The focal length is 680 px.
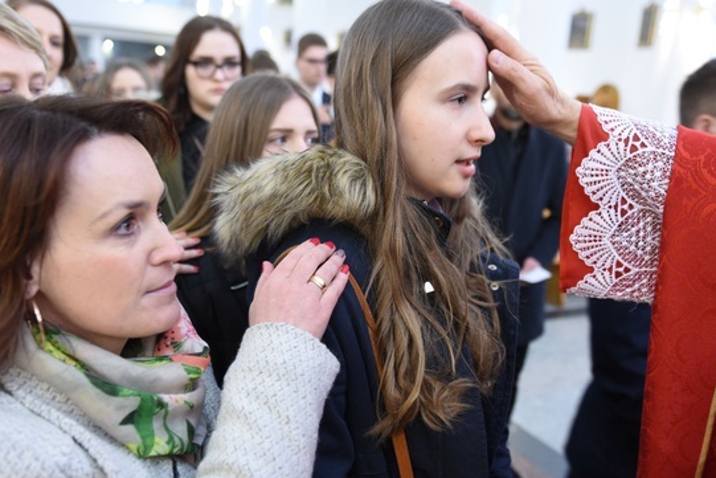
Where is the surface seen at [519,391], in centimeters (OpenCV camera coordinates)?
(100, 94, 423)

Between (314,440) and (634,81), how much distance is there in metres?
12.9

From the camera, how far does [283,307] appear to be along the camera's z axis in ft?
3.63

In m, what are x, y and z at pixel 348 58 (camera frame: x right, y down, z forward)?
(-0.02, -0.35, 1.36)

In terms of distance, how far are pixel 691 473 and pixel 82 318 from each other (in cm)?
114

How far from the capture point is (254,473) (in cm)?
93

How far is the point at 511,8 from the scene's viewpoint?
12.0 metres

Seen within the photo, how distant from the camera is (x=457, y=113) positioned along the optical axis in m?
1.33

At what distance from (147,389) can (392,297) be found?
0.46m

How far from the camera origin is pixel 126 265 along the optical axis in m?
1.03

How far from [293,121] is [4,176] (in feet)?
4.13

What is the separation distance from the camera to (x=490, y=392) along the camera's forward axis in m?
1.43

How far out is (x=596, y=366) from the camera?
2143 mm

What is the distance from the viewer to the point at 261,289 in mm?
1163

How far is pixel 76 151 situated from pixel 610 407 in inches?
68.8

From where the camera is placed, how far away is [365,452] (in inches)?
48.0

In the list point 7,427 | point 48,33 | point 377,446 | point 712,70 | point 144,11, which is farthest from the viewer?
point 144,11

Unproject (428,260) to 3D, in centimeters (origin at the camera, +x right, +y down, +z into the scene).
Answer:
(14, 4, 135)

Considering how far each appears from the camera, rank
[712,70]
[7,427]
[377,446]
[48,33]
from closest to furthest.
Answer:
[7,427], [377,446], [712,70], [48,33]

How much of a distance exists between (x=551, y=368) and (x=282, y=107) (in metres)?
3.23

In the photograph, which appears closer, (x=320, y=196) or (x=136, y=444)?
(x=136, y=444)

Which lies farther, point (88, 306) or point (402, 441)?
point (402, 441)

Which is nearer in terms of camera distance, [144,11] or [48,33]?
[48,33]
